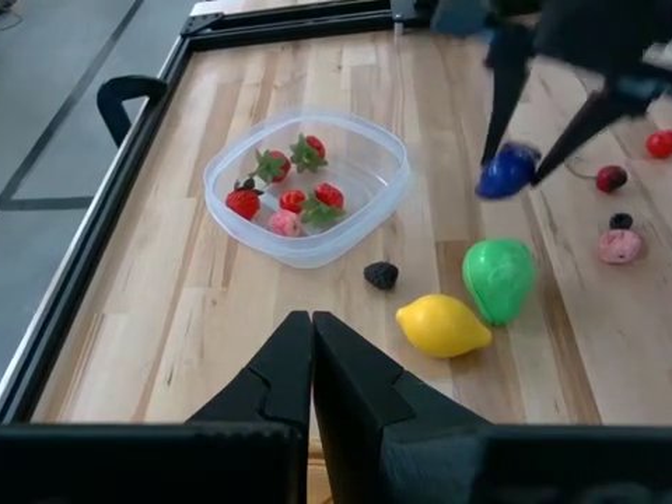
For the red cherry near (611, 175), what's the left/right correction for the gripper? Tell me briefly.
For the red cherry near (611, 175): 28.5 cm right.
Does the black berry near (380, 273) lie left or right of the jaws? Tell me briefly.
Right, as far as I can tell.
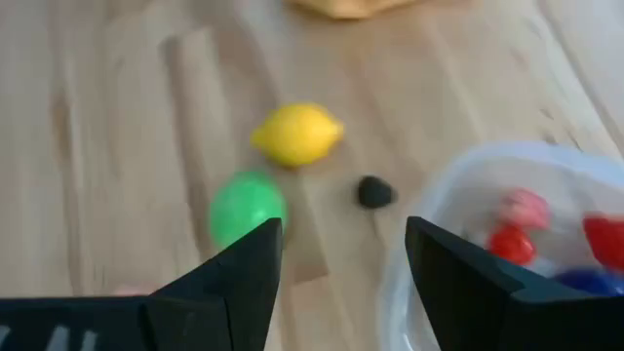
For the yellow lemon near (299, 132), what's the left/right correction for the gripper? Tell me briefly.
For the yellow lemon near (299, 132): 2.2 cm left.
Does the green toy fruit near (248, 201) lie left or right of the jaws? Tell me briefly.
Left, as far as I can tell.
